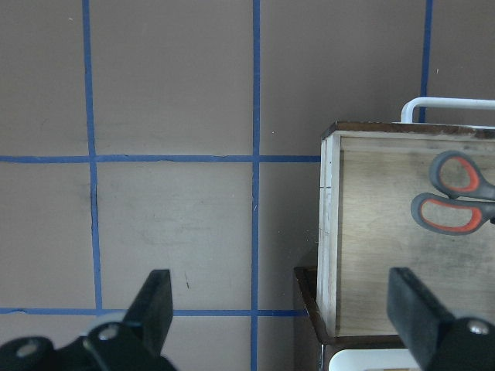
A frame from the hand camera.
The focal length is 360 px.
Relative to the gripper, the scissors are on the right.
Ignoring sideways offset, the scissors are ahead of the fingertips along the gripper's axis by 0.224 m.
